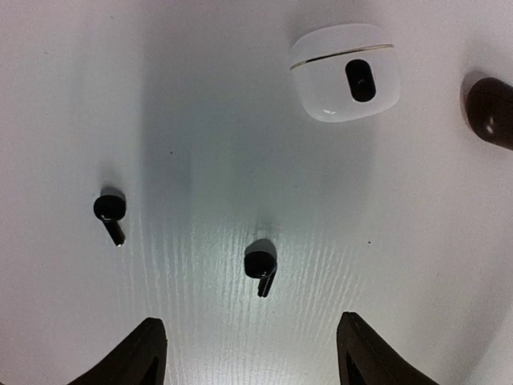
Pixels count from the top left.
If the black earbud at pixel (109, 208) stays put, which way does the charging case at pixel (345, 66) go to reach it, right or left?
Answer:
left
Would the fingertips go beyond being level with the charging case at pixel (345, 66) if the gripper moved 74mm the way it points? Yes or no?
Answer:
yes
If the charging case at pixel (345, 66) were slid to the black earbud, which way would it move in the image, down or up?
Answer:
down
